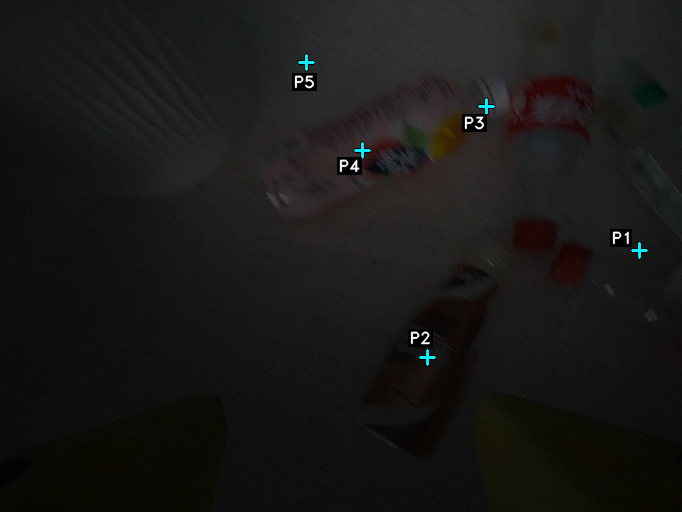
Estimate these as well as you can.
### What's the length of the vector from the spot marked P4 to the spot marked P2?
16.2 centimeters

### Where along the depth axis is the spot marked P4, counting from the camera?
I'd say 32.3 centimeters.

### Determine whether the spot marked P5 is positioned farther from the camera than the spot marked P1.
yes

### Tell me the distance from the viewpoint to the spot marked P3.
I'd estimate 32.9 centimeters.

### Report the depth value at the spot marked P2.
Roughly 27.1 centimeters from the viewpoint.

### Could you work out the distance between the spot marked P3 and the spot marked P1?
Around 16.3 centimeters, point to point.

